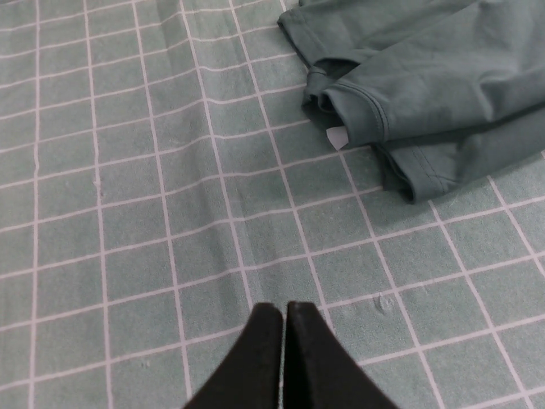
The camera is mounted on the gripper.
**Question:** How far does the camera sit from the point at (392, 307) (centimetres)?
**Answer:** I'd estimate 32.8 cm.

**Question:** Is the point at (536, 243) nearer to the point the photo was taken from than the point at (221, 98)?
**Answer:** Yep

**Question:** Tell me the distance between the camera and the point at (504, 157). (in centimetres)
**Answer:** 36.6 cm, roughly.

